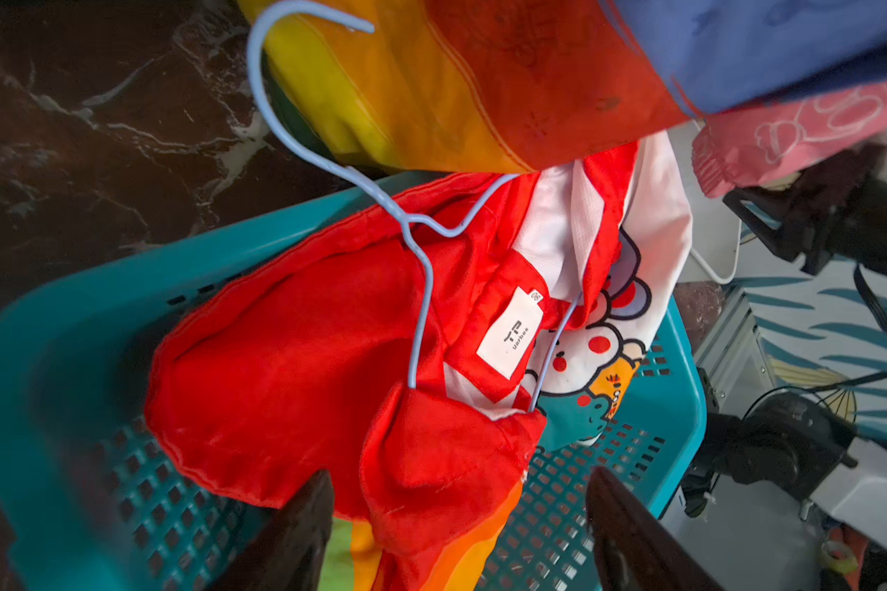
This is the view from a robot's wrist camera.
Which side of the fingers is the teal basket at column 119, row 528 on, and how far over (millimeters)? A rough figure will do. 115 to the left
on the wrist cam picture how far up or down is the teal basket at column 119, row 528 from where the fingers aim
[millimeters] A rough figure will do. 34 down
